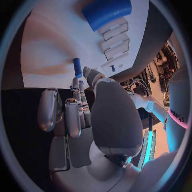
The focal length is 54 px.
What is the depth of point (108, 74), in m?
0.292
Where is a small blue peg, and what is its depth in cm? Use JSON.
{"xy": [77, 67], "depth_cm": 11.4}
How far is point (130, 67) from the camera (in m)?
0.283
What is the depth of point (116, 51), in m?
0.120
